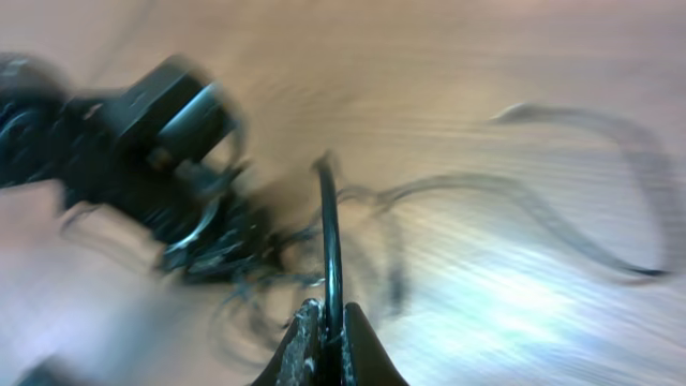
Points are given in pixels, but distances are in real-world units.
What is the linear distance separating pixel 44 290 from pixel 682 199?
2.661ft

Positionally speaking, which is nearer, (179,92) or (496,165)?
(179,92)

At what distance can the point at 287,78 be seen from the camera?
54.7 cm

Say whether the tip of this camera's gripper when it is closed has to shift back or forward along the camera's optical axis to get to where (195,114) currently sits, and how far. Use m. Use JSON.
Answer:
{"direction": "forward", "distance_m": 0.167}

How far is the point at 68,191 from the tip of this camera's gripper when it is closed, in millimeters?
215

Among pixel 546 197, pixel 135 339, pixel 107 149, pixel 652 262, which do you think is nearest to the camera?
pixel 107 149

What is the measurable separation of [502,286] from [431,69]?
0.283m

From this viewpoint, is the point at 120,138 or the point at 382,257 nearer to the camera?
the point at 120,138

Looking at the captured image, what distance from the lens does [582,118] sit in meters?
0.353

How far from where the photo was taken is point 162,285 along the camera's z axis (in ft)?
1.506

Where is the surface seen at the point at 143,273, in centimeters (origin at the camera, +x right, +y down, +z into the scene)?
(-27.4, 11.5, 48.0)

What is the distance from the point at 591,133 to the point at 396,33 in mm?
288

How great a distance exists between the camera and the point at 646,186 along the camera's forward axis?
30.7cm

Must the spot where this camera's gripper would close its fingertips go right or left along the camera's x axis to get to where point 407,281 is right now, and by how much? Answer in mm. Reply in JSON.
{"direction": "right", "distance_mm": 68}

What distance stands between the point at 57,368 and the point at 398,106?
22.56 inches

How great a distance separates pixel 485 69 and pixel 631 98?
149 mm

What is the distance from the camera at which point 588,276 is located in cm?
29.4

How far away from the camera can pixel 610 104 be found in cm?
34.9

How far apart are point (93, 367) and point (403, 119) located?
19.94 inches

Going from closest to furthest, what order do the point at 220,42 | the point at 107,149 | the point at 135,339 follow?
the point at 107,149, the point at 135,339, the point at 220,42

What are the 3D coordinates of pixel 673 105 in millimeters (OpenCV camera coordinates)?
(317, -81, 328)

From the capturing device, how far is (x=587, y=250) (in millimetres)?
302

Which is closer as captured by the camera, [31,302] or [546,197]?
[546,197]

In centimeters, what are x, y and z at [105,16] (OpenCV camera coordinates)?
(-53.5, -39.8, 78.5)

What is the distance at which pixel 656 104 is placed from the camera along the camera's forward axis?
334 millimetres

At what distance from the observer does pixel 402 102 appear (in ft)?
1.461

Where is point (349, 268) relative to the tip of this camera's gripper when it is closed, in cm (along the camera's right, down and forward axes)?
(1.1, 4.9, 28.0)
